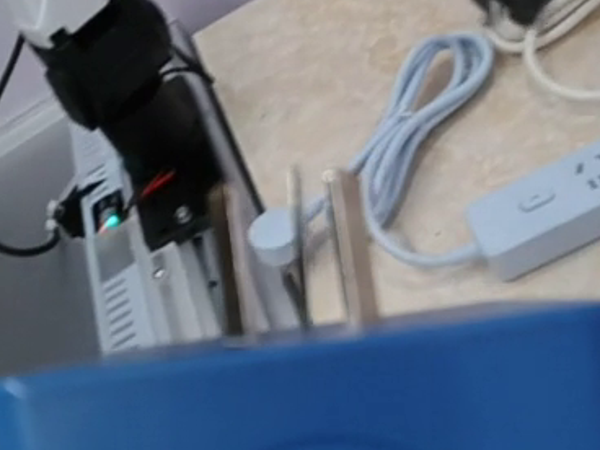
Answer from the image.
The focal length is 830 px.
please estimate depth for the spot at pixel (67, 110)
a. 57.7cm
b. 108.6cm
a.
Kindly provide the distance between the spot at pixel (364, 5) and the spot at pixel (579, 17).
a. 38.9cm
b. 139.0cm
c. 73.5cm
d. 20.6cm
d.
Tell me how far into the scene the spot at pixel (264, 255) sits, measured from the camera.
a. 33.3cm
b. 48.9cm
b.
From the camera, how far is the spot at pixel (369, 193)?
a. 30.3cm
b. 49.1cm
b.
